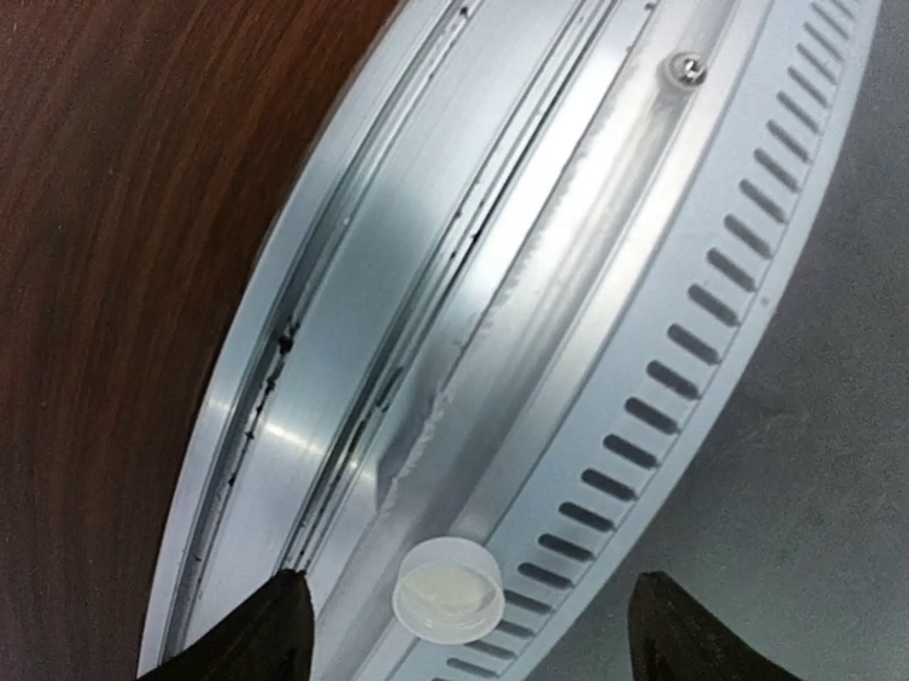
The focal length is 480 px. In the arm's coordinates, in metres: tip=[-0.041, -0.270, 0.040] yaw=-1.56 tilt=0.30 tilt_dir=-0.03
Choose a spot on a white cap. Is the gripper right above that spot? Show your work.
White cap: pixel (449, 596)
Spot straight below the gripper: (471, 533)
Gap right in the image ≈ -0.006 m
Gap up in the image ≈ -0.023 m
Image right, in the arm's axes = (cos(yaw), sin(yaw)) = (cos(-1.56), sin(-1.56)) = (0.011, -1.000)
Image up, in the arm's axes = (-sin(yaw), cos(yaw)) = (1.000, 0.011)
Move = gap right * image right + gap up * image up = -0.006 * (0.011, -1.000) + (-0.023) * (1.000, 0.011) = (-0.023, 0.006) m
Target = tip + move = (-0.041, -0.270) + (-0.023, 0.006) = (-0.064, -0.264) m
Length of the move = sqrt((-0.023)^2 + 0.006^2) = 0.024 m
Lined up (within 0.02 m)? 0.024 >= 0.02, so no
